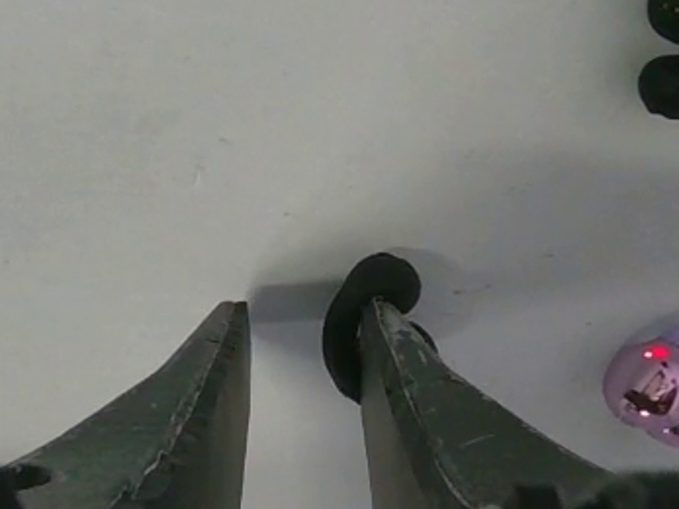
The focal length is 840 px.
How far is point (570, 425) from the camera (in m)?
0.19
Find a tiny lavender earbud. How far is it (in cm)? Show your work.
Pixel: (654, 372)
Endpoints: (650, 435), (658, 337)
Size in pixels = sqrt((658 - 650)^2 + (435 - 337)^2) = 98 px
Physical size ≈ 2.1 cm
Distance from the camera = focal length * physical size / size in pixels = 840 * 2.1 / 98 = 18.0 cm
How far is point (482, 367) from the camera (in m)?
0.17
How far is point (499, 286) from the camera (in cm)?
16.7
